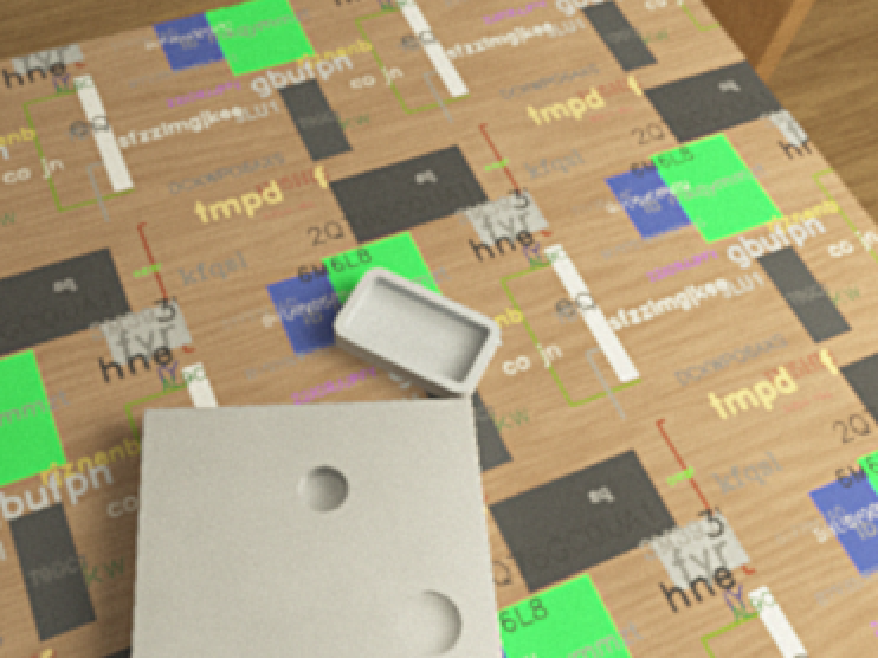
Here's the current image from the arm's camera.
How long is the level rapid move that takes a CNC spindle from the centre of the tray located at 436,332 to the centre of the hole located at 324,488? 9.7 cm.
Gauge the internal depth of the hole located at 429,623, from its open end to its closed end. 0.4 cm.
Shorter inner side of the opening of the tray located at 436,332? 3.6 cm.
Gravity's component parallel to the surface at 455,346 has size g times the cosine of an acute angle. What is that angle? 90°.
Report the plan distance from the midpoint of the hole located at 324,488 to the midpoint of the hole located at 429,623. 7.4 cm.
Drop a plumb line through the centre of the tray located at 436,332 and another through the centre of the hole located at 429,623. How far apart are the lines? 14.5 cm.
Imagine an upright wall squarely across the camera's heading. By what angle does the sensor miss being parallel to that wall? 59°.
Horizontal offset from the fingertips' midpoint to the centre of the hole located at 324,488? 12.3 cm.
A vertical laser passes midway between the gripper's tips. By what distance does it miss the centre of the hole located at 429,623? 7.2 cm.
